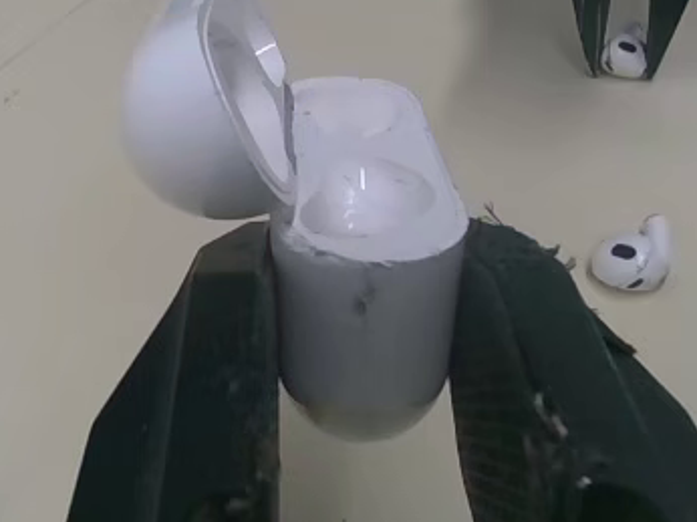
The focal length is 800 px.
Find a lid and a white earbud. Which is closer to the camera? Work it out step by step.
Lid: at (206, 93), depth ~ 8.0 cm
White earbud: at (631, 261), depth ~ 19.7 cm
Depths: 8.0 < 19.7
Closer: lid
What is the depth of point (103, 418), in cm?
6.8
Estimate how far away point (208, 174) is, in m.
0.084
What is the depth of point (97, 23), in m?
0.384
